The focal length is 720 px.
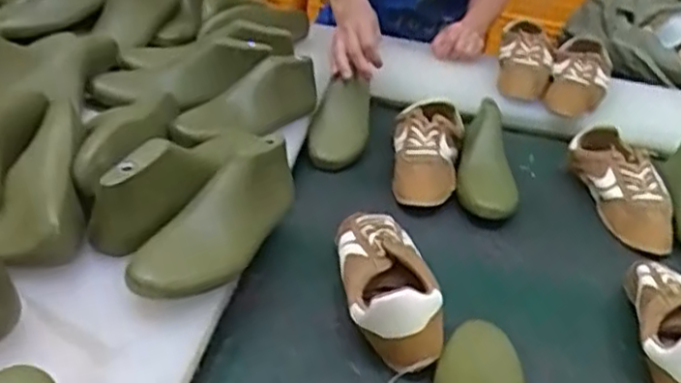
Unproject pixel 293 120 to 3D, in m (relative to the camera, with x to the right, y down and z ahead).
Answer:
(-0.069, -0.105, 1.059)

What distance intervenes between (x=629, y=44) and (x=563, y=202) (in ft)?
2.191

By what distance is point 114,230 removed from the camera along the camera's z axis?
717mm

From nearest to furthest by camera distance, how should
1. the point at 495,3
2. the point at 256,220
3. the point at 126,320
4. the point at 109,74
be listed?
the point at 126,320, the point at 256,220, the point at 109,74, the point at 495,3

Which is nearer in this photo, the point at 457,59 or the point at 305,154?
the point at 305,154

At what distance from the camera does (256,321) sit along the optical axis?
0.736 metres

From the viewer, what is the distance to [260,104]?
983 mm

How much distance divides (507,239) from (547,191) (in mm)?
168

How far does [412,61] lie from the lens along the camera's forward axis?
1.318 m

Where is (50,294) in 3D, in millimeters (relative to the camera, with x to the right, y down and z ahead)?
(-265, 94, 657)

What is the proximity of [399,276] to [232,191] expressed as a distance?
19.2 cm

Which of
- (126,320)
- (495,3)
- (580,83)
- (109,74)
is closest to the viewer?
(126,320)

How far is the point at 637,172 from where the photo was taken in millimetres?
1010

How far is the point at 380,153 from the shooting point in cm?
102.9

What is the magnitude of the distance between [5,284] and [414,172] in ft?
1.841

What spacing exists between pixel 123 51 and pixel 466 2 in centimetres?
84.0

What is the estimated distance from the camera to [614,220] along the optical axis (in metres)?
0.989

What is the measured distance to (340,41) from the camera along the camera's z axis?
3.684ft

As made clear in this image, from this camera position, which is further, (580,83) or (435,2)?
(435,2)

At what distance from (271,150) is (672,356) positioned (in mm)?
453

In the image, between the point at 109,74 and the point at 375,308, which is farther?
the point at 109,74

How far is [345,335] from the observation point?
0.736m

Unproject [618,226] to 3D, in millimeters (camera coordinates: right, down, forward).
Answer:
(380, 48, 983)
